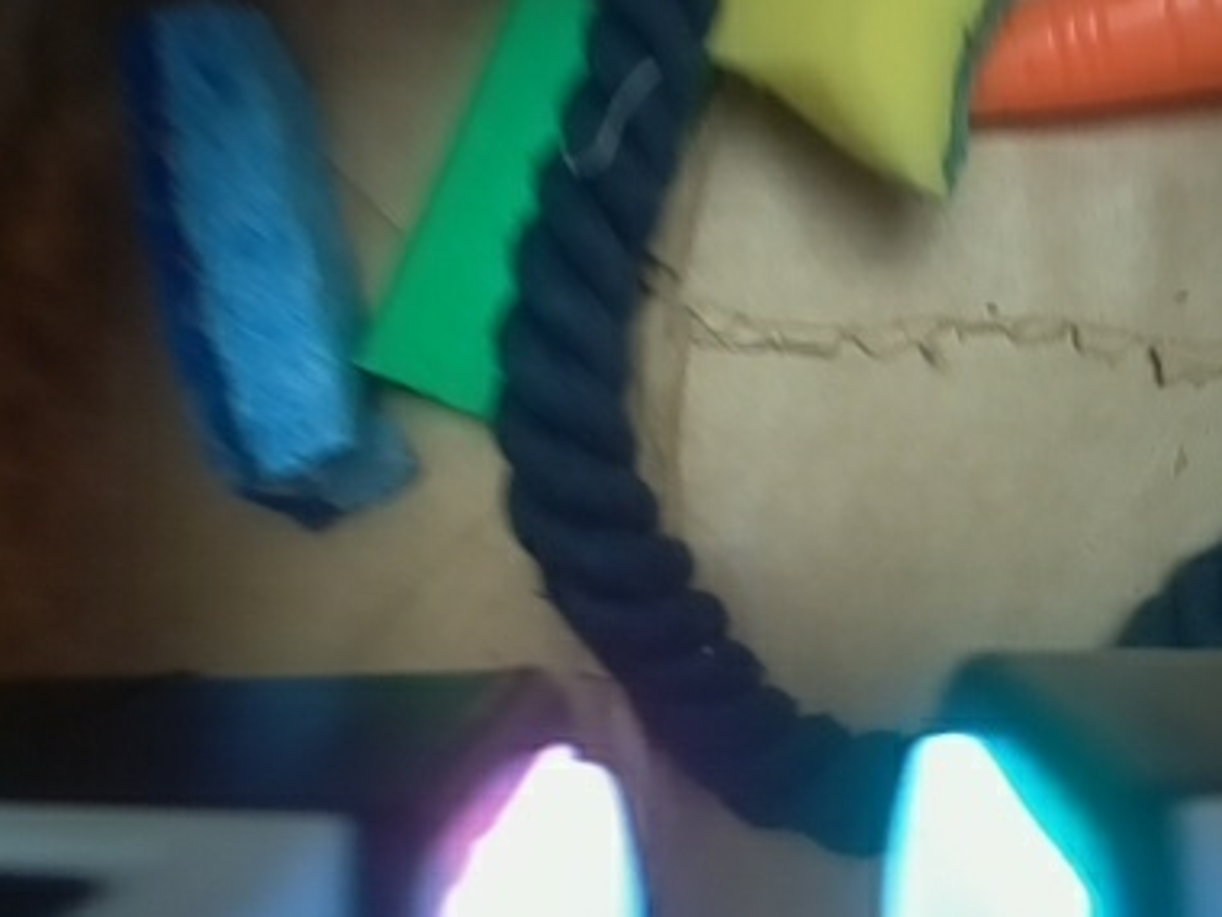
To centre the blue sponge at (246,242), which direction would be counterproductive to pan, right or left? right
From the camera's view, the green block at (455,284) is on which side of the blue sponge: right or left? right
